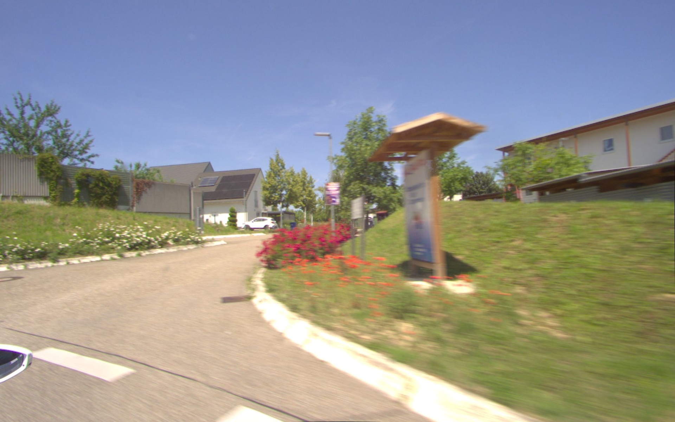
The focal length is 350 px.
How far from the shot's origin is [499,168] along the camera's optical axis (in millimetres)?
15561

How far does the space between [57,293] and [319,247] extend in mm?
5810

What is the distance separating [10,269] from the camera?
30.7 feet

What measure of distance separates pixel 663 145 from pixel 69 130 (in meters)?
48.5

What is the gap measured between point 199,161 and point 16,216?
36.9 metres

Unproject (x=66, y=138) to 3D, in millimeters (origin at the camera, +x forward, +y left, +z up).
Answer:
(27214, 21396, 5978)

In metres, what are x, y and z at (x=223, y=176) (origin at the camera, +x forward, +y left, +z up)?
(51.29, 17.08, 5.94)

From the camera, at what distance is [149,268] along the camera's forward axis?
9717mm

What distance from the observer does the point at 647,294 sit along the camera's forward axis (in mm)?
3945

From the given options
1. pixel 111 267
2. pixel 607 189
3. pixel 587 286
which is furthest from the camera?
pixel 607 189

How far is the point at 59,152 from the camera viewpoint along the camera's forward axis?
27765 millimetres

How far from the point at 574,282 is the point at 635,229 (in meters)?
1.33

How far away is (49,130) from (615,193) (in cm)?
3627

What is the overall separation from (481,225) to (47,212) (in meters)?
26.2

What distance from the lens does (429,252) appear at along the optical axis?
5.56 metres

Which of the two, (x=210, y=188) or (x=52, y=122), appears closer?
(x=52, y=122)

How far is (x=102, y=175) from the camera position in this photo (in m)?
25.9

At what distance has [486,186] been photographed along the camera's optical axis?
78100 mm

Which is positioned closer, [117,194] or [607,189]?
[607,189]

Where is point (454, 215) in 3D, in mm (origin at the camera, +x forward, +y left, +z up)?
(9165, -3101, 41)

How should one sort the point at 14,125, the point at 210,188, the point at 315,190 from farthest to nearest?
the point at 210,188 → the point at 315,190 → the point at 14,125

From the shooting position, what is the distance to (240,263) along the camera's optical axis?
1093cm

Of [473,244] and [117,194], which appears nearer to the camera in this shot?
[473,244]
